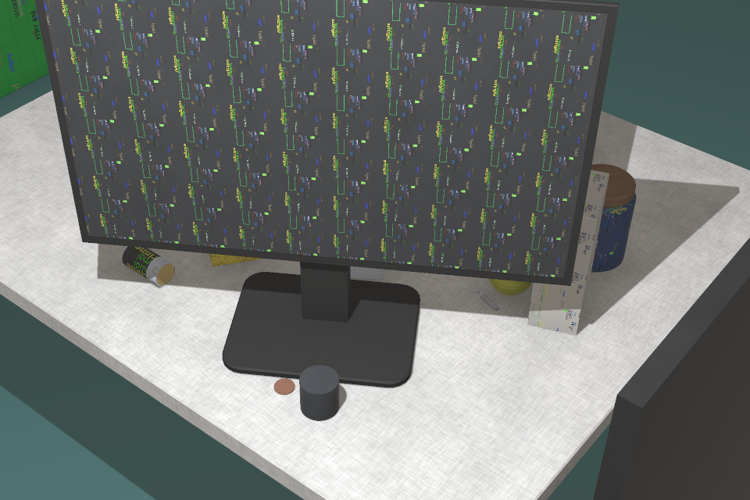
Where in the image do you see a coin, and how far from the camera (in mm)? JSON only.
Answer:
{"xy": [284, 386], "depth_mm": 1280}

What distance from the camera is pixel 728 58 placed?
10.080ft

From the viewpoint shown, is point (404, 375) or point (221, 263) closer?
point (404, 375)

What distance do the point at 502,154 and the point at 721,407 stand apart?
328 millimetres

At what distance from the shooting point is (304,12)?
3.530 feet

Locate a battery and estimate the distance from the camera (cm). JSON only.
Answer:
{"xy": [149, 265], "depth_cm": 139.2}

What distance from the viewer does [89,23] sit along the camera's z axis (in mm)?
1112

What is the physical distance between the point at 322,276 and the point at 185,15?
0.356 m

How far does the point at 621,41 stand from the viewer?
3137mm

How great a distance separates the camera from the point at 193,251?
4.235 feet

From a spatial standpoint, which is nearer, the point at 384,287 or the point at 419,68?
the point at 419,68

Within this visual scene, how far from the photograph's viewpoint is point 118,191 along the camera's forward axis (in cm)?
124.6

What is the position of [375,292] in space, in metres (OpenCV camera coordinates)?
(0.000, 0.052, 1.390)

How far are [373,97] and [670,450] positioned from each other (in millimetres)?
447

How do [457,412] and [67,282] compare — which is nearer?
[457,412]

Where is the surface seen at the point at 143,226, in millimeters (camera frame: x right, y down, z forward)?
(-261, -27, 1275)

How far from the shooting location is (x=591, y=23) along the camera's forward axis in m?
1.049

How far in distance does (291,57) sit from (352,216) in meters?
0.202

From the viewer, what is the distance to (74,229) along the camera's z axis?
1.490 meters
